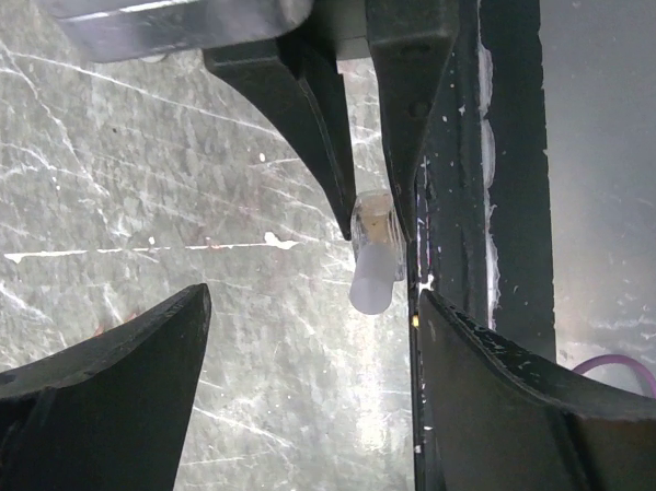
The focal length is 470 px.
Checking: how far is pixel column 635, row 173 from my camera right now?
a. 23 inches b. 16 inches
b. 16 inches
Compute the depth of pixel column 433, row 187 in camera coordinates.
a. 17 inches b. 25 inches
a. 17 inches
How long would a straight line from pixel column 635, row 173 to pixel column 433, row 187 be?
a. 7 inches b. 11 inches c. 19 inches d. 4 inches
a. 7 inches
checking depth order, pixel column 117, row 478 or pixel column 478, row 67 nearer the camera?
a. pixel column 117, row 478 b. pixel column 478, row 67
a. pixel column 117, row 478
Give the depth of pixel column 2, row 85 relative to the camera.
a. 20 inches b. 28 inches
a. 20 inches
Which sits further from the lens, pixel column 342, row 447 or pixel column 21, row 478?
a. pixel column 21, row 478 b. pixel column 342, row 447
b. pixel column 342, row 447
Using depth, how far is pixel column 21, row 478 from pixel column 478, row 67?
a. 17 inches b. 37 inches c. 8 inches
a. 17 inches
